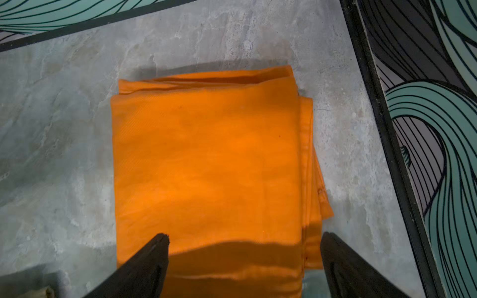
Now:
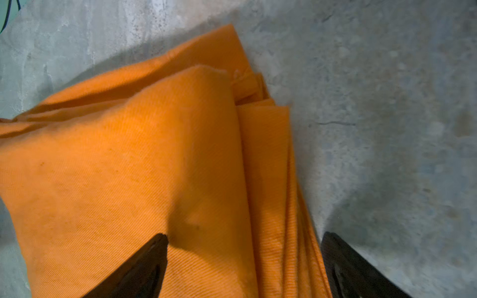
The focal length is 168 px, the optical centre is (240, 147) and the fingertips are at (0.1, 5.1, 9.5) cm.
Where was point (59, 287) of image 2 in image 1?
[159, 192]
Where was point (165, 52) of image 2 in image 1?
[251, 68]
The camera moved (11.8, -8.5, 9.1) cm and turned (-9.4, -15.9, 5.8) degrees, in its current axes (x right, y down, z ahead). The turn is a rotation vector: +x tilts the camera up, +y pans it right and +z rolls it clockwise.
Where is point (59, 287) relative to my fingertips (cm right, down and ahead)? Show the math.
In image 1: (159, 192)
Lens distortion: small
Without the rotation = (159, 192) rotated by (9.4, 15.9, -5.8) degrees = (215, 166)
Disparity in x = 215 - 59 = 156 px
Pixels from centre = 215 - 240 = -25 px
Depth = (focal length × move right - pixels from centre × move ahead) / disparity = (168 × 11.8 - (-25) × 9.1) / 156 = (1982.4 - (-227.5)) / 156 = 2209.9 / 156 = 14.2 cm
Right of the camera ≈ -15.4 cm
Down from the camera ≈ 11.1 cm
Offset = (right, down, depth) - fingertips = (-15.4, 11.1, 14.2) - (0.1, 5.1, 9.5) = (-15.5, 6.0, 4.7) cm
If I closed now, would that point be between the fingertips? no
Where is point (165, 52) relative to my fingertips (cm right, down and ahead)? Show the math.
In image 1: (251, 68)
Lens distortion: small
Without the rotation = (251, 68) rotated by (9.4, 15.9, -5.8) degrees = (293, 22)
Disparity in x = 293 - 165 = 128 px
Pixels from centre = 293 - 240 = 53 px
Depth = (focal length × move right - pixels from centre × move ahead) / disparity = (168 × 11.8 - 53 × 9.1) / 128 = (1982.4 - 482.3) / 128 = 1500.1 / 128 = 11.7 cm
Right of the camera ≈ -5.3 cm
Down from the camera ≈ -6.2 cm
Offset = (right, down, depth) - fingertips = (-5.3, -6.2, 11.7) - (0.1, 5.1, 9.5) = (-5.4, -11.3, 2.2) cm
If I closed now, would that point be between the fingertips? no
